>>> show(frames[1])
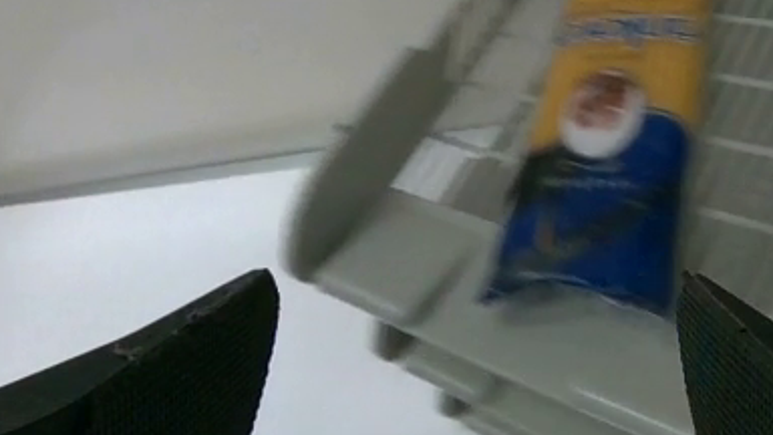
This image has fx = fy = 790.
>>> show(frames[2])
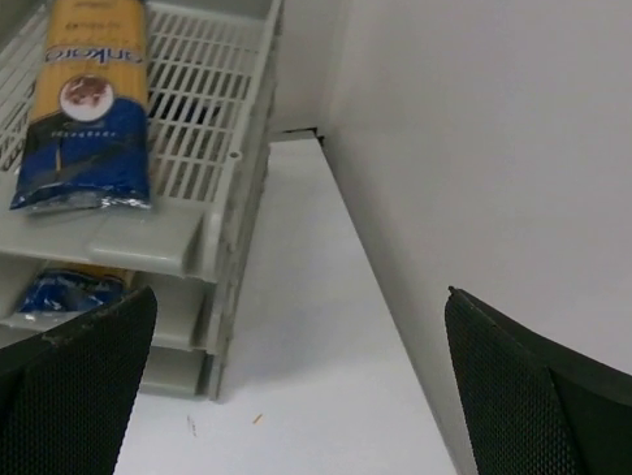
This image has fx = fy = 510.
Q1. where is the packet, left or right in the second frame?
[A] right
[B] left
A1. [B]

